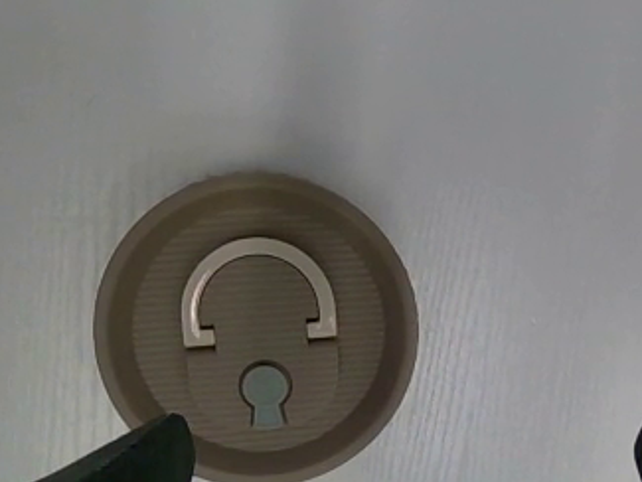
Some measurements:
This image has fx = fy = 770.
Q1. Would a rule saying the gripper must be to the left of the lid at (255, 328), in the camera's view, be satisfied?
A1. no

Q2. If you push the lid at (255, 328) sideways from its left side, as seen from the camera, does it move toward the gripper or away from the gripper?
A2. toward the gripper

